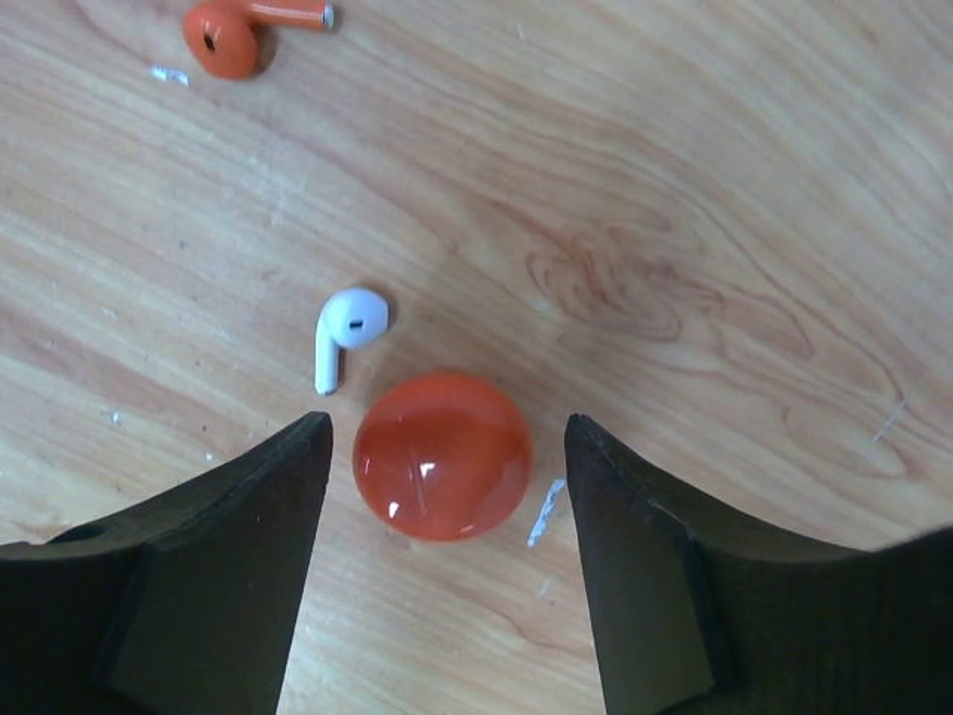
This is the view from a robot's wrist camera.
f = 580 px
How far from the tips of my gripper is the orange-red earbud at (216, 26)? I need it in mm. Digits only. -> 106
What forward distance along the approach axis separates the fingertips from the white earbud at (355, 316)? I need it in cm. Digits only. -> 2.1
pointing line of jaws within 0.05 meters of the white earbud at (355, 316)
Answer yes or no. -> yes
